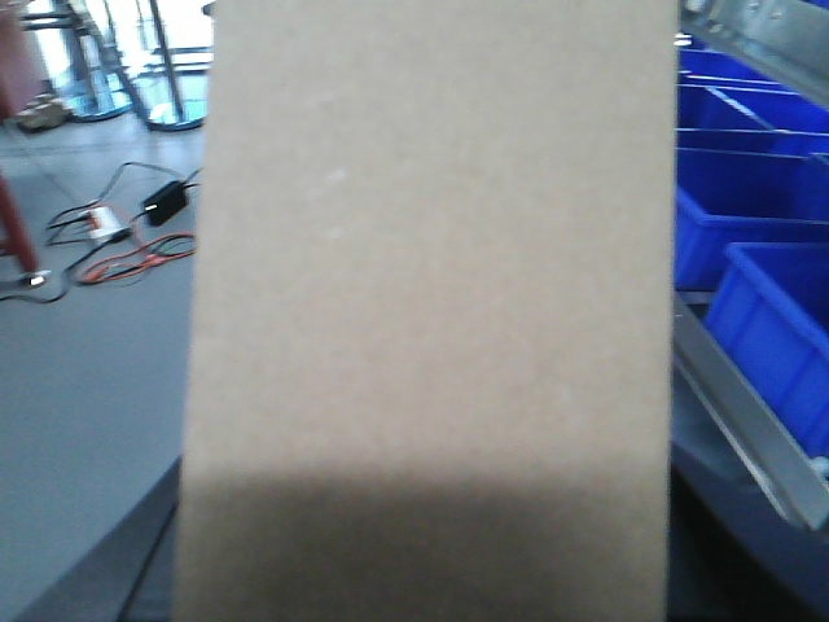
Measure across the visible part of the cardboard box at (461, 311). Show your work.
Real size ≈ 5.5 cm
Endpoints: (194, 306), (669, 315)
Apparent size = √((669 − 194)² + (315 − 306)²) = 475 px
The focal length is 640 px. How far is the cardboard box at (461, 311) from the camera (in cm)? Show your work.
Depth = focal length × real size / apparent size = 640 × 5.5 / 475 = 7.4 cm
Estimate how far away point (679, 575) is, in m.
0.081
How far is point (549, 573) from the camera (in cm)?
7.3
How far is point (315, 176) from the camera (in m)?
0.076
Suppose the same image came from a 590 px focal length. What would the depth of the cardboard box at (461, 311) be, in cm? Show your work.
Depth = focal length × real size / apparent size = 590 × 5.5 / 475 = 6.8 cm
